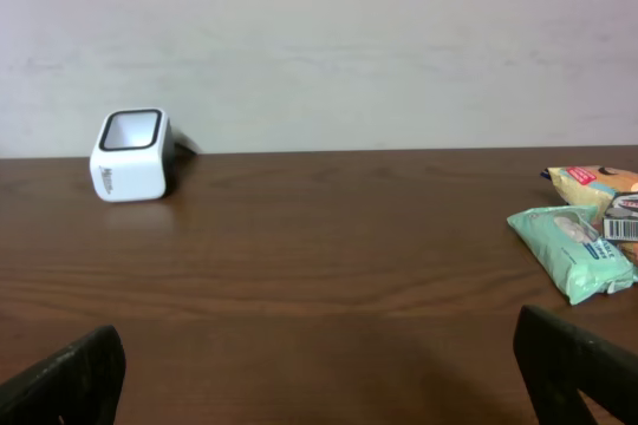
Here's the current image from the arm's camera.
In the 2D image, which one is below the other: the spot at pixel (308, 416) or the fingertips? The spot at pixel (308, 416).
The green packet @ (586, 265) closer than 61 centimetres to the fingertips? Yep.
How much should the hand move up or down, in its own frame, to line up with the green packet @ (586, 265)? 10.4 centimetres down.
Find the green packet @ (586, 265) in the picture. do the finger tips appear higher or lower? Lower.
